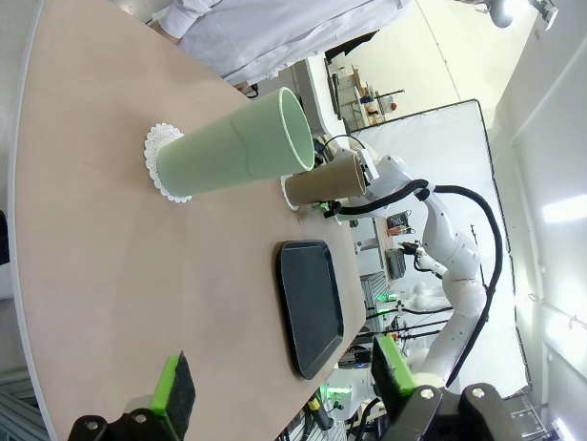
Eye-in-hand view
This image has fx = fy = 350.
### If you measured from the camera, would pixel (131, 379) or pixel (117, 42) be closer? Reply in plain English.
Pixel (131, 379), by the look of it.

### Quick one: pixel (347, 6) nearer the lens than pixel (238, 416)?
No.

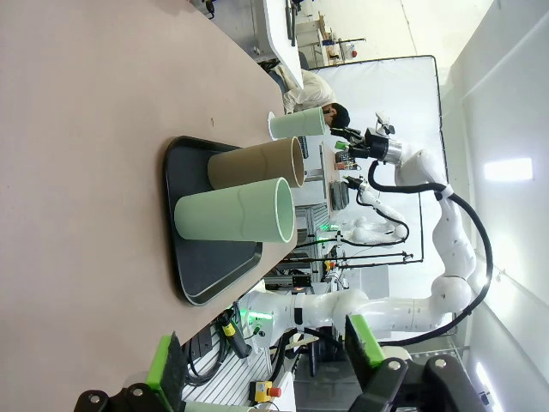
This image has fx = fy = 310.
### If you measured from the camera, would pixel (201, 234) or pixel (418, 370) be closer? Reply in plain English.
Pixel (418, 370), by the look of it.

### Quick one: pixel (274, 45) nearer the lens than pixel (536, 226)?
Yes.

